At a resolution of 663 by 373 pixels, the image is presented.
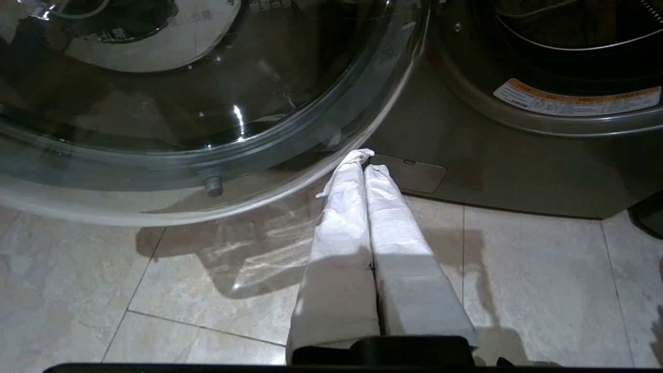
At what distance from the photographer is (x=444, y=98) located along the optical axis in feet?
1.81

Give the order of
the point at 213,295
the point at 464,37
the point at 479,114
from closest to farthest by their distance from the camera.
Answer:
the point at 464,37 → the point at 479,114 → the point at 213,295

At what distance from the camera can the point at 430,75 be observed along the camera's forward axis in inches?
20.33

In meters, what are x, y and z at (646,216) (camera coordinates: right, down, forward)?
(0.733, 0.059, 0.794)

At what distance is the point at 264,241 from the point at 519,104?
570 mm

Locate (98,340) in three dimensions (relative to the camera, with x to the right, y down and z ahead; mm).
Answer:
(-453, 287, 651)

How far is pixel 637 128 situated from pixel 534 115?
0.500 feet

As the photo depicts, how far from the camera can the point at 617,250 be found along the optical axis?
0.79 meters

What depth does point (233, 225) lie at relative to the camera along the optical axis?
0.79 m

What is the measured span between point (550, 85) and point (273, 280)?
2.037 ft

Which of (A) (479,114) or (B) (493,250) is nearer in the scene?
(A) (479,114)

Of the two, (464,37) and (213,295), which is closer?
(464,37)

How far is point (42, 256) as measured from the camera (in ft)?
2.39

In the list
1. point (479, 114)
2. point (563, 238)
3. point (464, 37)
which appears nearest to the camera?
point (464, 37)

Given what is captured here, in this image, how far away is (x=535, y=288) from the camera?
2.423 ft

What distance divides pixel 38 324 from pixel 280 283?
0.47 m

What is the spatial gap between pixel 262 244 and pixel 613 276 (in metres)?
0.79

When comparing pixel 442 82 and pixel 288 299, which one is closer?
pixel 442 82

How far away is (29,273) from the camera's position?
0.71 metres

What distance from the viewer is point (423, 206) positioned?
0.83 meters

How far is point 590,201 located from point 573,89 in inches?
13.39

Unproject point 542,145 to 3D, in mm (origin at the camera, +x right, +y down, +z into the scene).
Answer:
(373, -82, 604)

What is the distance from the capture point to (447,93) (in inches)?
21.29
